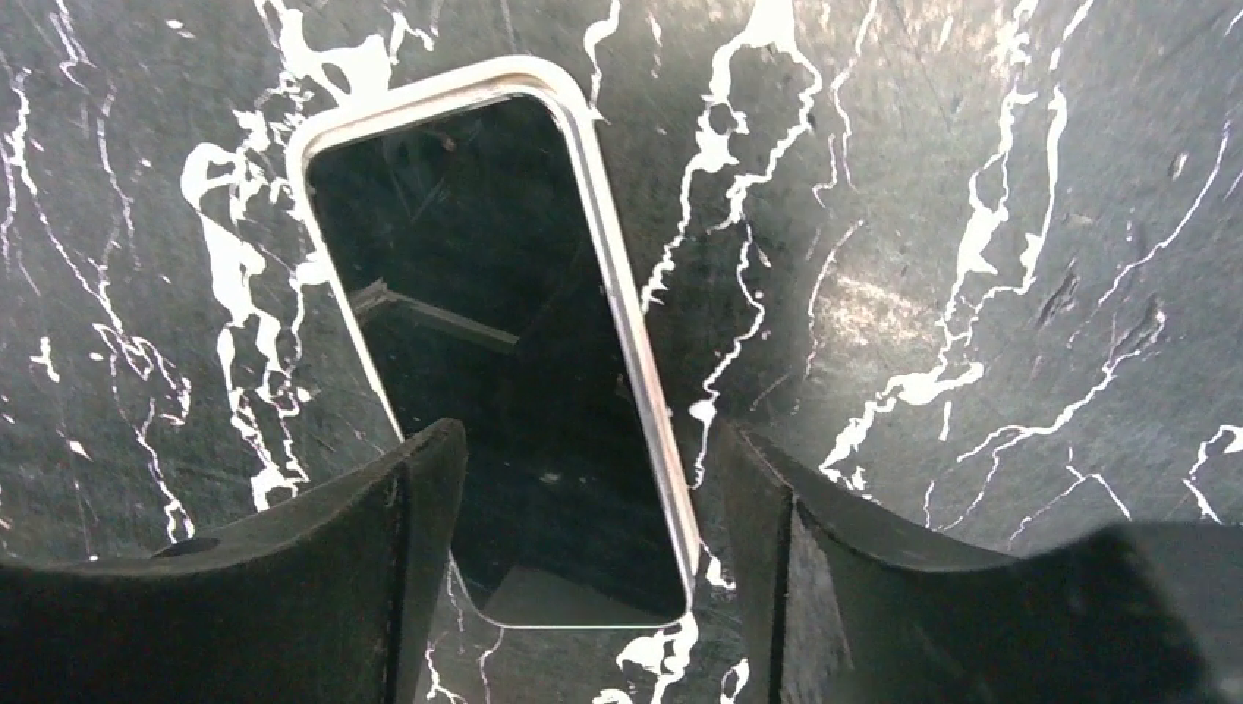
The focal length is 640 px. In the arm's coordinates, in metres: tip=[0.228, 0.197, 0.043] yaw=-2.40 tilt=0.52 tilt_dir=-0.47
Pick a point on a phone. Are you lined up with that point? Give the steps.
Phone: at (450, 182)
Going straight down, the gripper lands at: (608, 392)
Error right in the picture ≈ -0.038 m
Error up in the picture ≈ 0.054 m
Picture right, in the arm's axes = (cos(yaw), sin(yaw)) = (cos(-2.40), sin(-2.40)) = (-0.737, -0.675)
Picture up, in the arm's axes = (-sin(yaw), cos(yaw)) = (0.675, -0.737)
Move = error right × picture right + error up × picture up = -0.038 × (-0.737, -0.675) + 0.054 × (0.675, -0.737) = (0.064, -0.014) m
New position = tip + move = (0.228, 0.197) + (0.064, -0.014) = (0.292, 0.183) m
Distance to move = √(0.064² + (-0.014)²) = 0.066 m
Lined up (within 0.02 m)? 0.066 ≥ 0.02, so no
